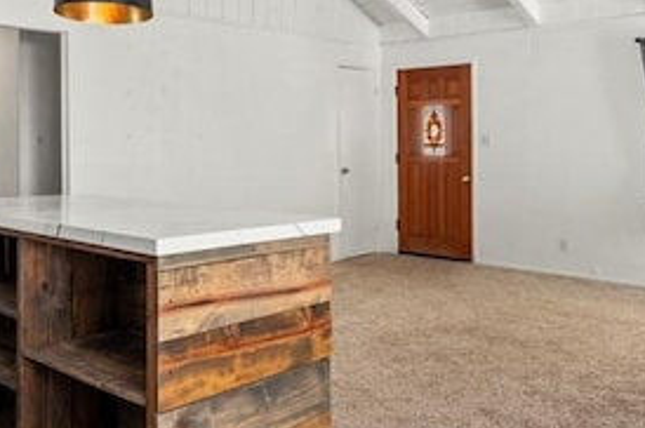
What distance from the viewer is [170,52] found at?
5.75 metres

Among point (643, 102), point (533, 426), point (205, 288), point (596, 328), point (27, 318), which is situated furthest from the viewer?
point (643, 102)

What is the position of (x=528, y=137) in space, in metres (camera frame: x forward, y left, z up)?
(6.67, -1.96, 0.75)

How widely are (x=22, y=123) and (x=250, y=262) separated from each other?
466 centimetres

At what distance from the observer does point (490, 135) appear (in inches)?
273

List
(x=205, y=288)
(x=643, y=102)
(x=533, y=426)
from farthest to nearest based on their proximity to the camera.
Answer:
(x=643, y=102) > (x=533, y=426) > (x=205, y=288)

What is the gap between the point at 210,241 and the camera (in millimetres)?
2003

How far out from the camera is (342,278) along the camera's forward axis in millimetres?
6503

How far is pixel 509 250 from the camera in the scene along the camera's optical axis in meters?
6.95

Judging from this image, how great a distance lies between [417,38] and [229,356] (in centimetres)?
590

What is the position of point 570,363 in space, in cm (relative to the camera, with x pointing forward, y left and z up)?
(418, -143, -84)

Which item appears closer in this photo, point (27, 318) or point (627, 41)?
point (27, 318)

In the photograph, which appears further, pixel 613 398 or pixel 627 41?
pixel 627 41

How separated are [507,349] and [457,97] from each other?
135 inches

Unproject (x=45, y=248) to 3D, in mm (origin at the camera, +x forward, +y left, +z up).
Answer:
(2443, 960, -110)

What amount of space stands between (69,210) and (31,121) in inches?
152

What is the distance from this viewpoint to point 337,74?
7.31 metres

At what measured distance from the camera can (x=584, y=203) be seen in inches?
252

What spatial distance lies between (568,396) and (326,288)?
6.22ft

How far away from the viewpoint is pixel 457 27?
7.01 meters

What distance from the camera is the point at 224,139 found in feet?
20.7

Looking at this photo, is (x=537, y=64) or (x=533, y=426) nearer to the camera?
(x=533, y=426)

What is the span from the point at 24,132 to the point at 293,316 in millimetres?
4614
